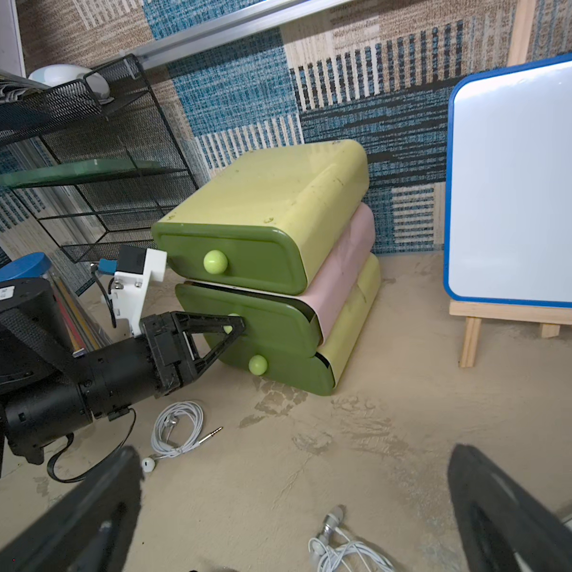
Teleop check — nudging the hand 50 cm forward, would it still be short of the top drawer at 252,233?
no
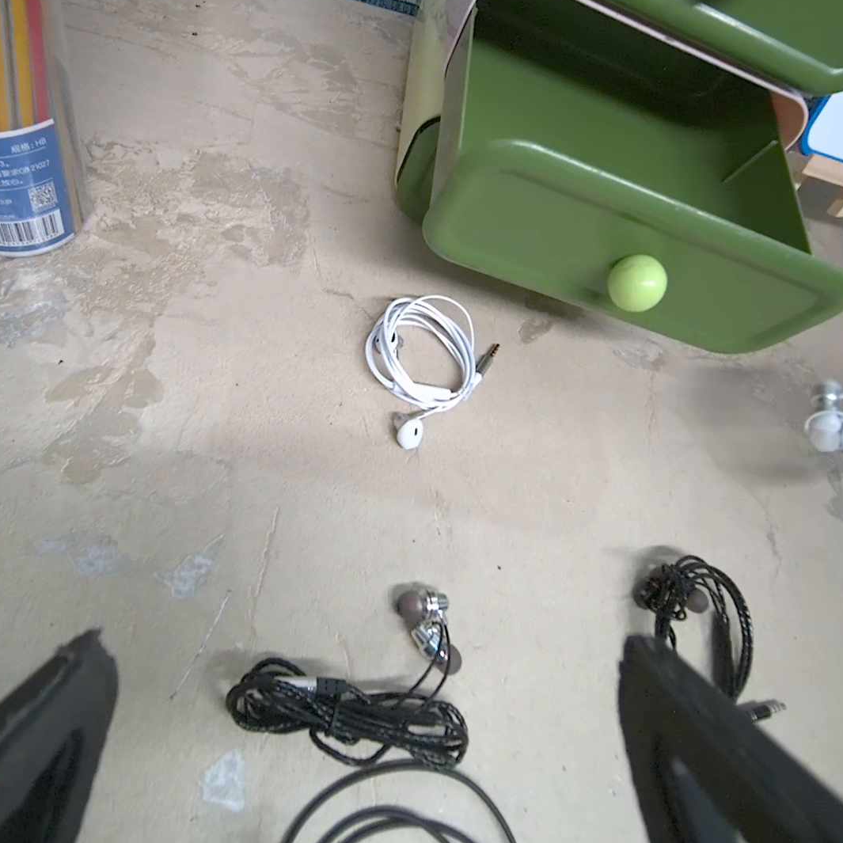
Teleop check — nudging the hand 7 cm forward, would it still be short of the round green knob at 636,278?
yes
